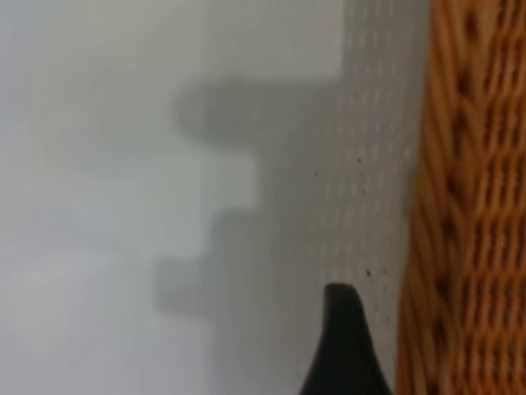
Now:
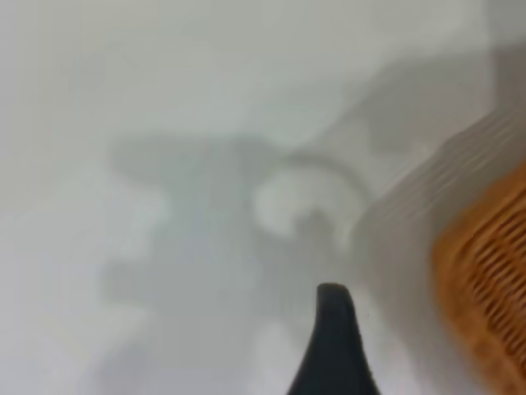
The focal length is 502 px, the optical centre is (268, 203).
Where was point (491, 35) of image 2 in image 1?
out of view
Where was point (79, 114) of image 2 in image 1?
out of view
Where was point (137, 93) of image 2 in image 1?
out of view
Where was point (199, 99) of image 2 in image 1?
out of view
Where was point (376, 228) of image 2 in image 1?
out of view
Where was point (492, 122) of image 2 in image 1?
out of view
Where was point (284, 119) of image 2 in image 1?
out of view
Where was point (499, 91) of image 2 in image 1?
out of view
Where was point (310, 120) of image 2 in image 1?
out of view
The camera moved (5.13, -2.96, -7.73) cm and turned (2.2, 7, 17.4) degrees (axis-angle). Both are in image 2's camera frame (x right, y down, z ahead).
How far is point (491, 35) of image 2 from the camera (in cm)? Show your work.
Same point in image 1: out of view, so can't triangulate
Depth ≈ 31.9 cm
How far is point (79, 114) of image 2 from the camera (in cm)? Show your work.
Same point in image 1: out of view, so can't triangulate
Depth ≈ 29.9 cm
